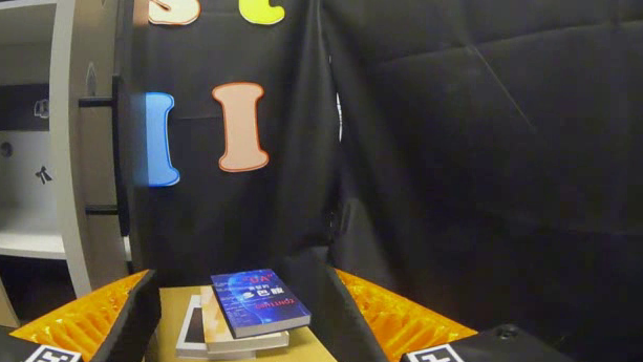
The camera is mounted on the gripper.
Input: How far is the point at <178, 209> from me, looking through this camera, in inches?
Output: Roughly 16.7in
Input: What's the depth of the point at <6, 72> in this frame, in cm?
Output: Roughly 20.5cm
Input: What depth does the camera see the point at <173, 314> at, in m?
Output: Roughly 0.337m
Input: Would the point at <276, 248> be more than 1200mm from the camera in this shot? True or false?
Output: False
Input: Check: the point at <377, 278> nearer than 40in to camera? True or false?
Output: True
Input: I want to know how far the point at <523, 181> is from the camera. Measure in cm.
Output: Roughly 26.1cm
